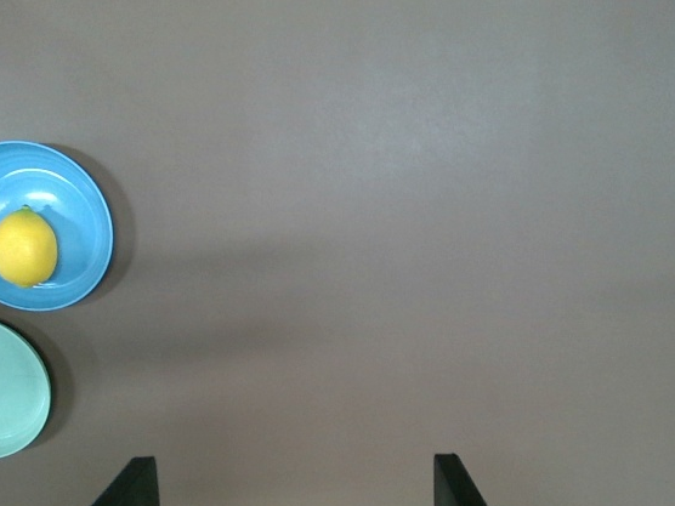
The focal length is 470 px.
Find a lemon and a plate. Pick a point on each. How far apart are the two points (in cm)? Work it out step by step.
Lemon: pixel (24, 246), depth ≈ 49.8 cm
Plate: pixel (5, 176), depth ≈ 53.5 cm
Offset in the image plane ≈ 9.7 cm
Depth offset = 53.5 − 49.8 = 3.7 cm
Straight-line distance = √(offset in the image plane² + depth offset²) = √(9.7² + 3.7²) = 10.4 cm
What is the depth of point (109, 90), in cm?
52.8
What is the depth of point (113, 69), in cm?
52.3
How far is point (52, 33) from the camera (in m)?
0.515
